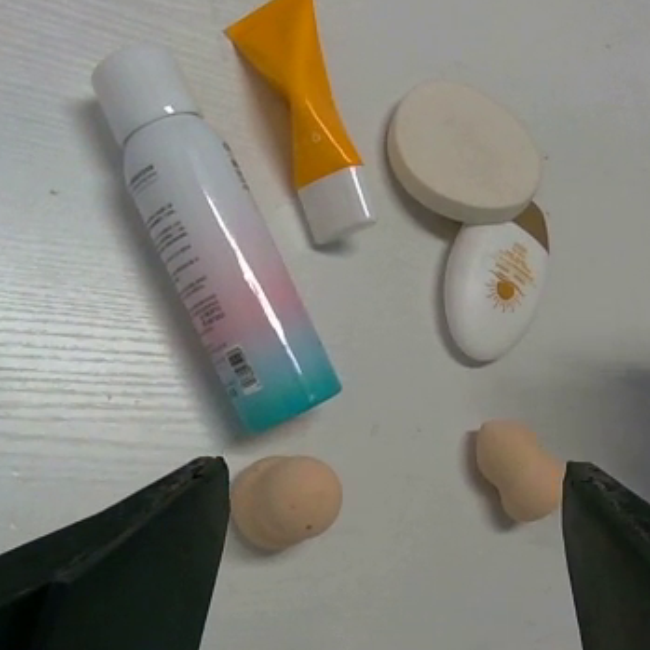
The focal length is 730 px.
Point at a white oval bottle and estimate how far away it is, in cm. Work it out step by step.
Position in the image: (496, 270)
Edges: (490, 361), (499, 223)
Apparent span = sqrt((499 - 490)^2 + (361 - 223)^2) = 138 px
Real span ≈ 7.4 cm
Depth = focal length * real span / apparent span = 730 * 7.4 / 138 = 39.1 cm
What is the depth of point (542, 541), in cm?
40.5
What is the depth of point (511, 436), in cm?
37.2
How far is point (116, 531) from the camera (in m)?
0.101
